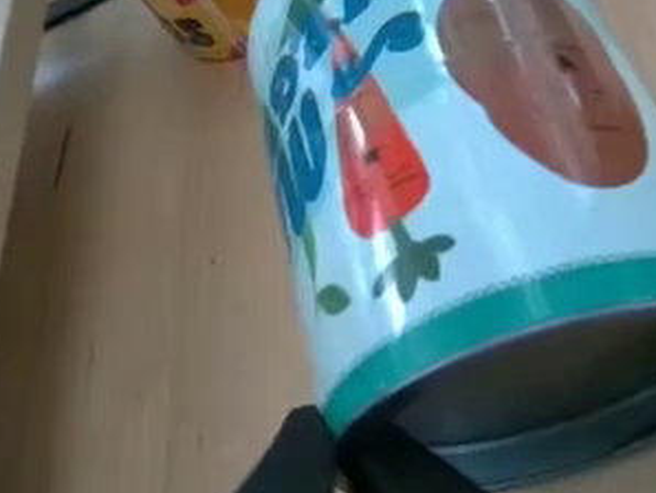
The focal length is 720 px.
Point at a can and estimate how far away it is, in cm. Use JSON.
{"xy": [542, 315], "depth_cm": 7.9}
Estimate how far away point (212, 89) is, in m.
0.216
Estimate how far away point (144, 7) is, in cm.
24.8
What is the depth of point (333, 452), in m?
0.089
